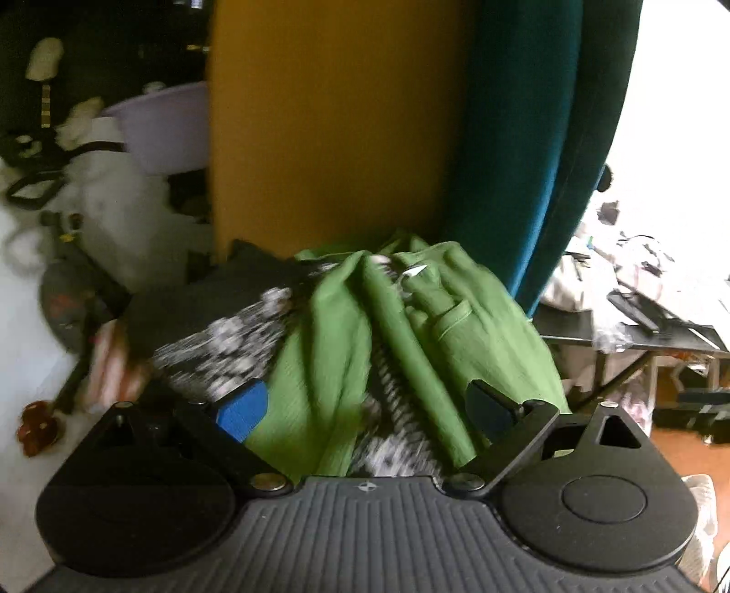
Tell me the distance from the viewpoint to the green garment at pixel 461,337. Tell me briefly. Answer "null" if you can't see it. Close to 191 millimetres.
